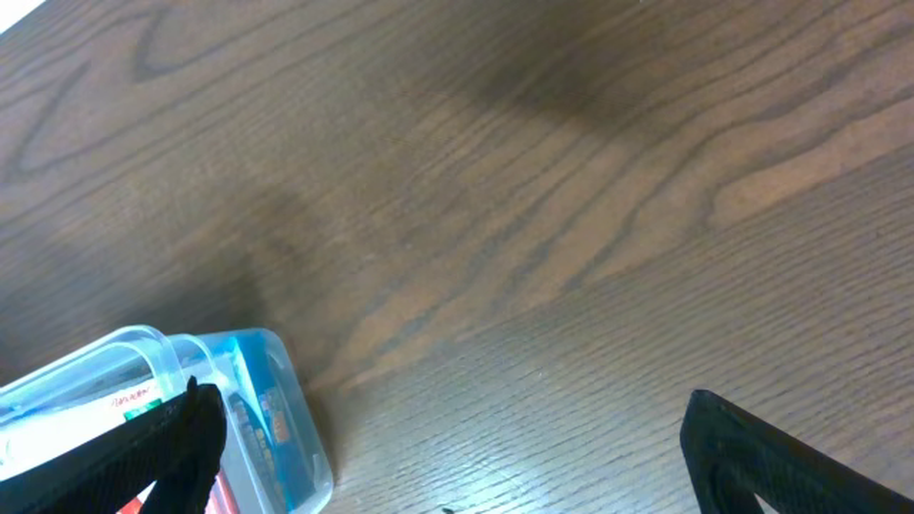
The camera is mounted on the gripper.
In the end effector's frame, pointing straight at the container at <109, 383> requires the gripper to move down.
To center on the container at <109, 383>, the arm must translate left.
